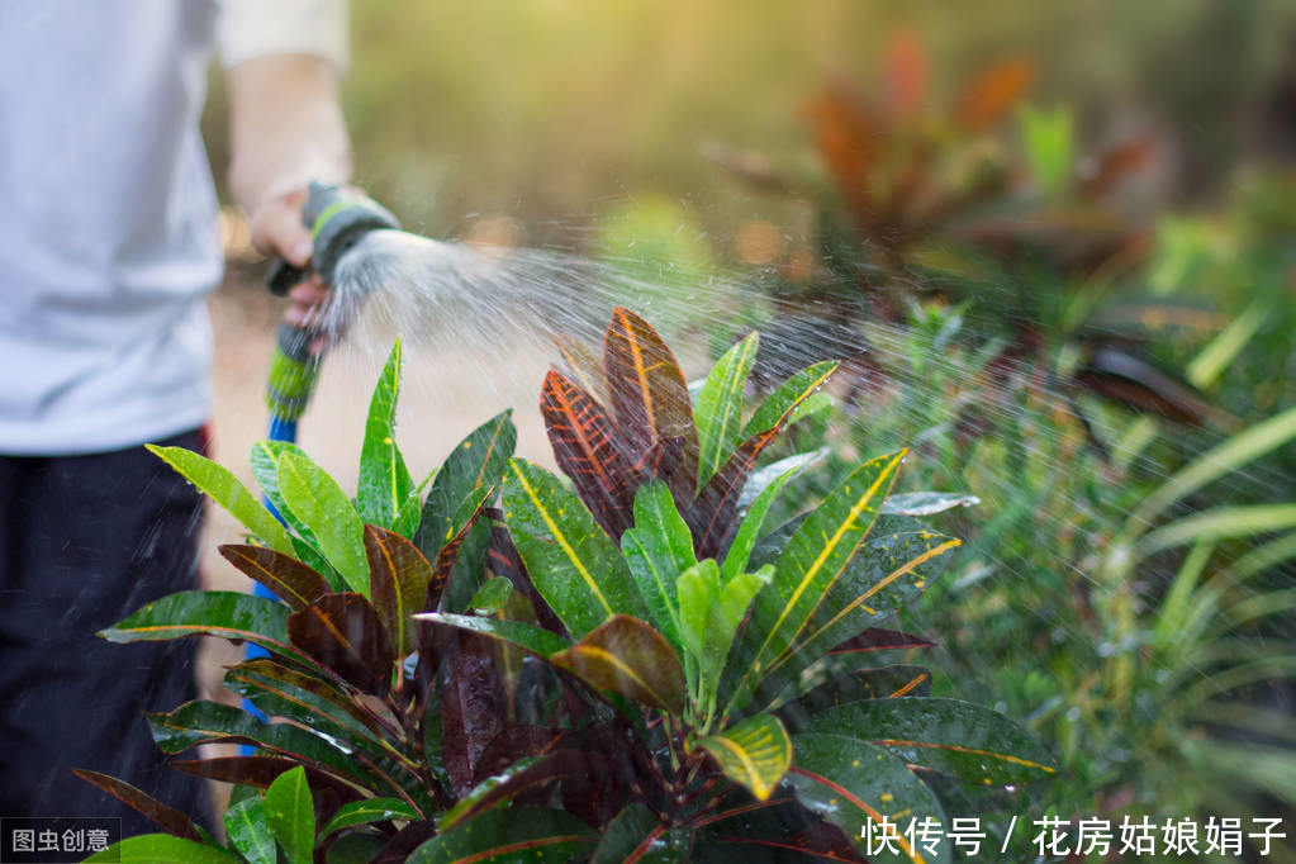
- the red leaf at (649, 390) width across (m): 0.04
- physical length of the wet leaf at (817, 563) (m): 0.16
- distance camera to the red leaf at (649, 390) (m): 0.81
